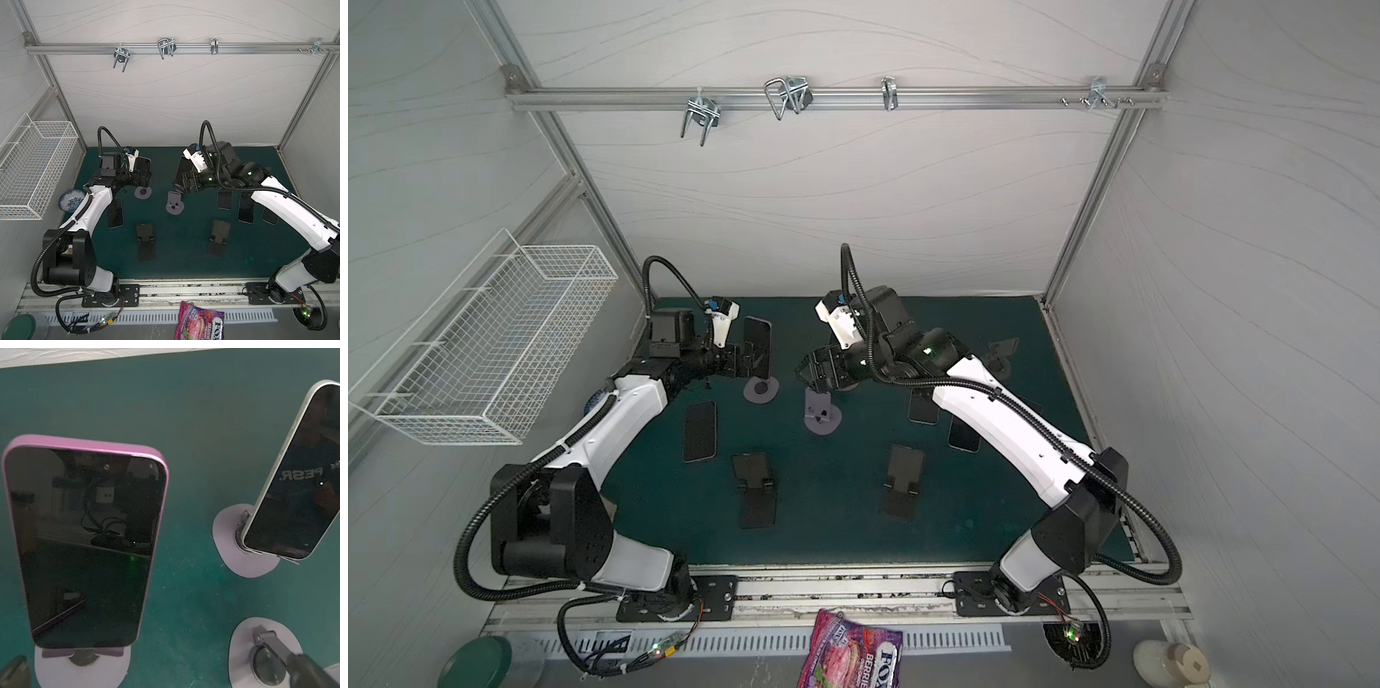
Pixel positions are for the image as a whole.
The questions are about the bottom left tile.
(1) Does the pink-edged phone near 84,543 appear deeper in the image than the lilac phone stand near 81,677?
Solution: nope
(2) I'm trying to tell which is farther from the camera, pixel 157,623 or pixel 56,409. Reply in plain English.
Solution: Pixel 56,409, by depth.
(3) distance from camera to pixel 227,474? Reply in plain English.
Solution: Depth: 0.370 m.
(4) In this picture, how far from the camera is pixel 10,601? Reply in plain English.
Solution: It's about 0.253 m away.
(5) Could you estimate how far pixel 53,408 is from the camera? Reply in plain English.
Solution: Maybe 0.341 m.
